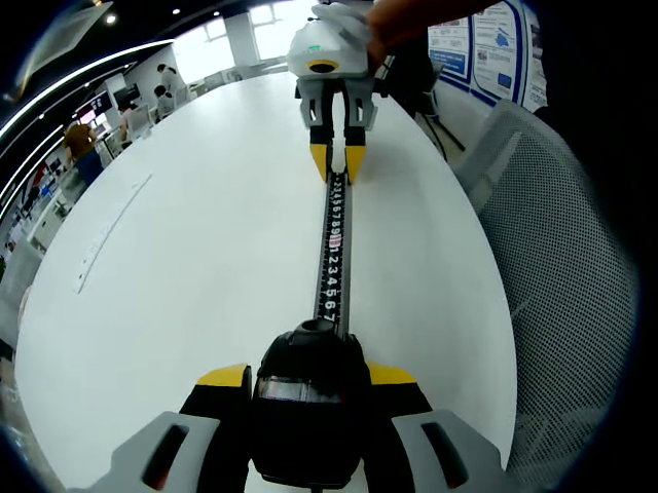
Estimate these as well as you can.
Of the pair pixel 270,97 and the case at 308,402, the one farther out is pixel 270,97.
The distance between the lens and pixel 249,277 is 18.9 cm.
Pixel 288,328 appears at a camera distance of 16.0 cm.
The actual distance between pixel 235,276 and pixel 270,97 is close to 71.8 cm.
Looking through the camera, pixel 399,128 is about 35.0 cm away.
